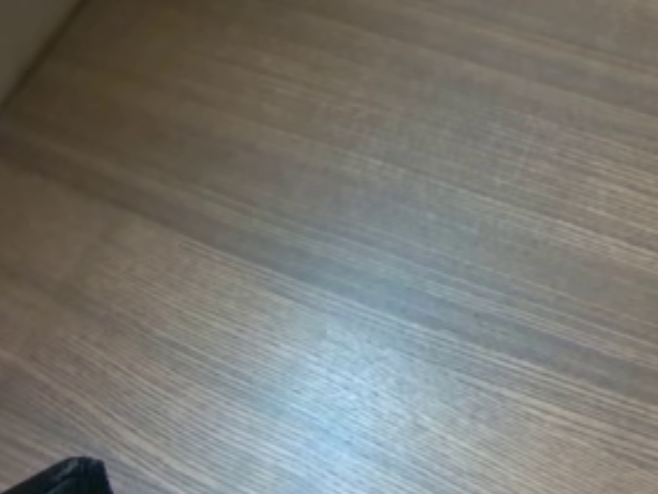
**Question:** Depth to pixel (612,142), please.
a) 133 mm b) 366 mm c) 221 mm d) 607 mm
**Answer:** b)

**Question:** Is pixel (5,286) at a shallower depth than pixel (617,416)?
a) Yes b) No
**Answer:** b)

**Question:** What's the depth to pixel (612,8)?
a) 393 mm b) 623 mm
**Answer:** a)

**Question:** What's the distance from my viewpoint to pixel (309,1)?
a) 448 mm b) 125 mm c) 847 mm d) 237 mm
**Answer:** a)

